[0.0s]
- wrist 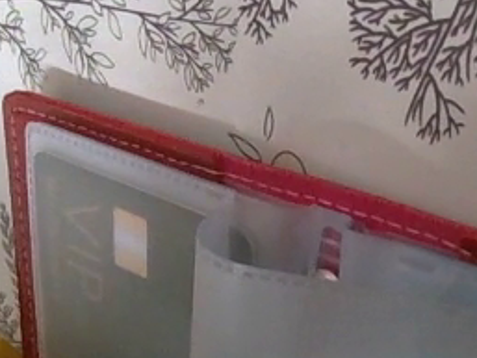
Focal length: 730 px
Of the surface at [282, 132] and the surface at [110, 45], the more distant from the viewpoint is the surface at [110, 45].
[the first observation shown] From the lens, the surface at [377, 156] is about 0.101 m away.
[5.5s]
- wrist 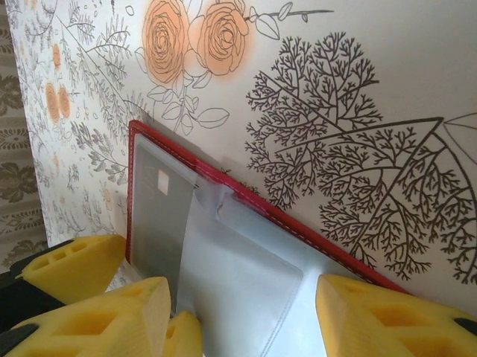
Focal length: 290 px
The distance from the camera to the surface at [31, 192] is 0.493 m.
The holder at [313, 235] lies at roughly 0.098 m from the camera.
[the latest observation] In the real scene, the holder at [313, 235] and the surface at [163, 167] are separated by 0.083 m, point to point.
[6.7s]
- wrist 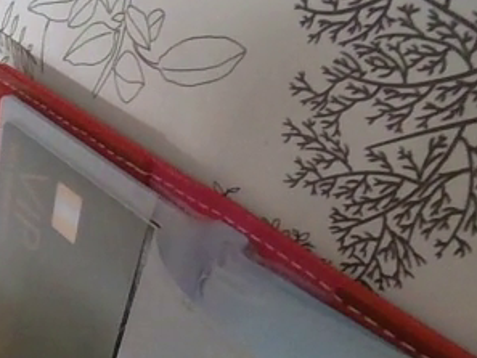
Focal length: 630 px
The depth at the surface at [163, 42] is 0.117 m.
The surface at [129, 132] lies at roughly 0.126 m from the camera.
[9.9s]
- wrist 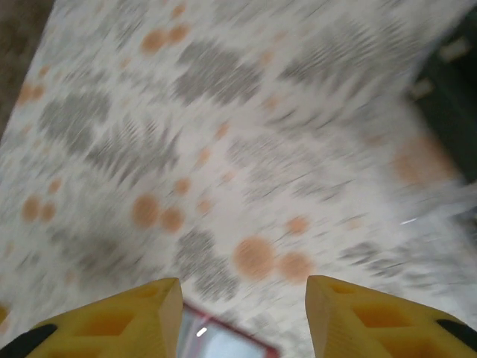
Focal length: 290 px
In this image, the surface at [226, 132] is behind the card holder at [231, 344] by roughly 0.055 m.
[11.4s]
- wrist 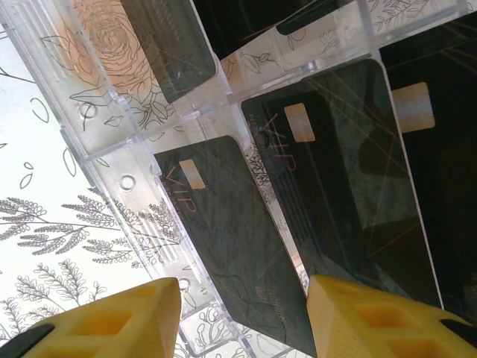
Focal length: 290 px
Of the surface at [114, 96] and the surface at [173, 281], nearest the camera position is the surface at [173, 281].
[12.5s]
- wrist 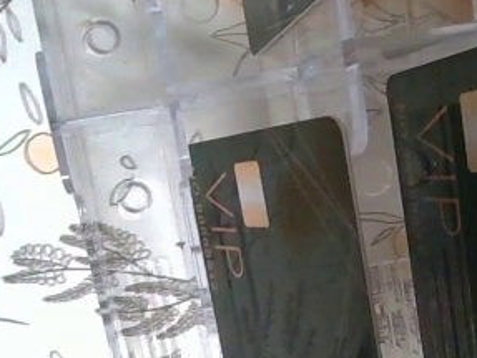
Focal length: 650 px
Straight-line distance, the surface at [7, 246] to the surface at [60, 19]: 0.053 m.
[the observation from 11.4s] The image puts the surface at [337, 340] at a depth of 0.068 m.
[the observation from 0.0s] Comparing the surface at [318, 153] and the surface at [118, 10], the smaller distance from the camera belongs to the surface at [318, 153].
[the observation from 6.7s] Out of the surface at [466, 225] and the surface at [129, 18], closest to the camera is the surface at [466, 225].
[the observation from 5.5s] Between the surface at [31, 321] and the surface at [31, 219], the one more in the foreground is the surface at [31, 321].
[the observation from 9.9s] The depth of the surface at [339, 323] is 0.066 m.
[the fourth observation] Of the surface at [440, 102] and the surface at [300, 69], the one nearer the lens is the surface at [440, 102].
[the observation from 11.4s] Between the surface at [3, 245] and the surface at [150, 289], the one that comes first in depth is the surface at [150, 289].
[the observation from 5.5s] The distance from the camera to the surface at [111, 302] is 0.073 m.
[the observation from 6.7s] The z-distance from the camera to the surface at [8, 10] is 0.149 m.
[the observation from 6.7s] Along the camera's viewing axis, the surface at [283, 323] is 0.101 m out.
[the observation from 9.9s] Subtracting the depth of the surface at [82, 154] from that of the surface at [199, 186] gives -0.087 m.
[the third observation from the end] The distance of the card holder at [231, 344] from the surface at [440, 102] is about 0.266 m.
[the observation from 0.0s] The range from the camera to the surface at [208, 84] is 0.123 m.
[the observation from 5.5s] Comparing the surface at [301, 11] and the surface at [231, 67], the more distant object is the surface at [231, 67].
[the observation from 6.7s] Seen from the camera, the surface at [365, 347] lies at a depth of 0.094 m.
